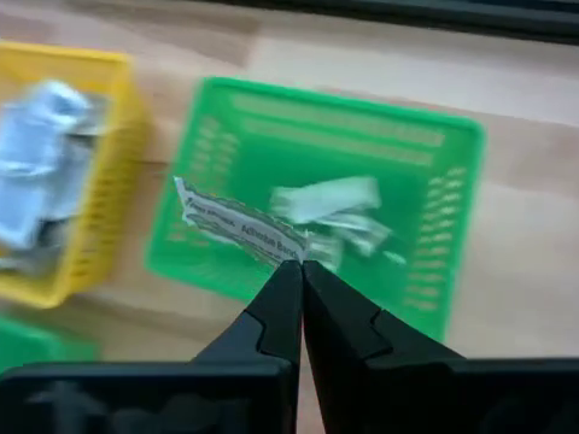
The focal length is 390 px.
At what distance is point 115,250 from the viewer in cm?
26.9

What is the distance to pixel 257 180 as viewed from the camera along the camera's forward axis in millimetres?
262

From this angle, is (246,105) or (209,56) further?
(209,56)

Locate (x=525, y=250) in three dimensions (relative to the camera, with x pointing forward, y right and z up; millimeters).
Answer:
(233, 137, -19)

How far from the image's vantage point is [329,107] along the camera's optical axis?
20.9 centimetres

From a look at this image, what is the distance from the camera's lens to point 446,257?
192mm

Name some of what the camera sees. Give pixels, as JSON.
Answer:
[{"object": "adhesive bandage packet", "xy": [238, 227]}]

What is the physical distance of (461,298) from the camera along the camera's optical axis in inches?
9.18

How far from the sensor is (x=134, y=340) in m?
0.258

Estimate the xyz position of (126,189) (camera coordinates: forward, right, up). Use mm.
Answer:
(266, -113, 19)

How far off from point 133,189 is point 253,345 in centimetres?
24.2

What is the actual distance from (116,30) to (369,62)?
7.96 inches

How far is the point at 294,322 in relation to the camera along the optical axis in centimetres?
7.1

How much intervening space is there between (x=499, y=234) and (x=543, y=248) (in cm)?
2.4

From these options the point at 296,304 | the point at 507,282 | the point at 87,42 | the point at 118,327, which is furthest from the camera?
the point at 87,42

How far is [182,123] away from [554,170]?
242mm

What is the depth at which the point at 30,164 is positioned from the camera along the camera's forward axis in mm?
229

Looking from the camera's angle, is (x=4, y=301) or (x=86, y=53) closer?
(x=86, y=53)
